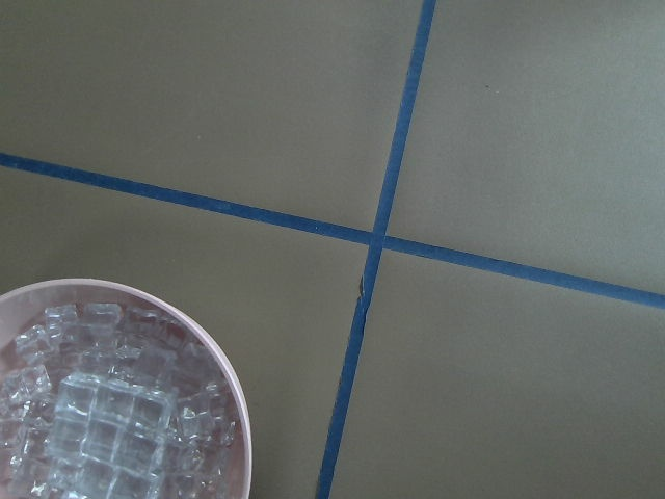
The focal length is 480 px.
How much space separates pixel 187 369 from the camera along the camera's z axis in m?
0.31

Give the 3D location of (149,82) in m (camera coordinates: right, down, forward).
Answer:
(-0.146, -0.130, 0.379)

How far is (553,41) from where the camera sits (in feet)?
1.23

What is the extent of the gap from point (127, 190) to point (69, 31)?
0.457 ft

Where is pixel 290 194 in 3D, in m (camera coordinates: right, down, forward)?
(-0.033, -0.041, 0.370)

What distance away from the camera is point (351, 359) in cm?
36.0

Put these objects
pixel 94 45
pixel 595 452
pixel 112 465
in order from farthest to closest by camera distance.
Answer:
1. pixel 94 45
2. pixel 595 452
3. pixel 112 465

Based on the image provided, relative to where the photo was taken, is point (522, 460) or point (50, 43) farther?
point (50, 43)

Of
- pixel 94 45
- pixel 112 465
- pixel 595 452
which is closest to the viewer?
pixel 112 465

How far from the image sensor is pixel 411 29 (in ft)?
1.24

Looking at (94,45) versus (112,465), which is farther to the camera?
(94,45)

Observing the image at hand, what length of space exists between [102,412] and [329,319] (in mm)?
163

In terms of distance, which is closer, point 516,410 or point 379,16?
point 516,410

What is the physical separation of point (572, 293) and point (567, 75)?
0.552ft

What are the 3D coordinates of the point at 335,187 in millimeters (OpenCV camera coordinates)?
(1, -46, 370)

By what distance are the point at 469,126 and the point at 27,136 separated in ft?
1.14

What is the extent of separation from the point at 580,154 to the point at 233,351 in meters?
0.30

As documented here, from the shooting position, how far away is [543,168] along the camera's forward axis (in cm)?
36.7

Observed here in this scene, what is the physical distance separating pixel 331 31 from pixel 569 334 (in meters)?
0.29

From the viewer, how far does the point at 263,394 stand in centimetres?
35.9

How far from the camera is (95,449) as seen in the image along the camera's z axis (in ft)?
0.99

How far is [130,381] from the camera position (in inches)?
12.26

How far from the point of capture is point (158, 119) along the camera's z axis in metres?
0.38
